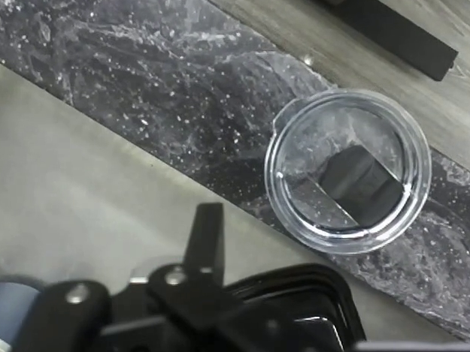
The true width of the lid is 0.09 m.
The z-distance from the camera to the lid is 0.29 m.
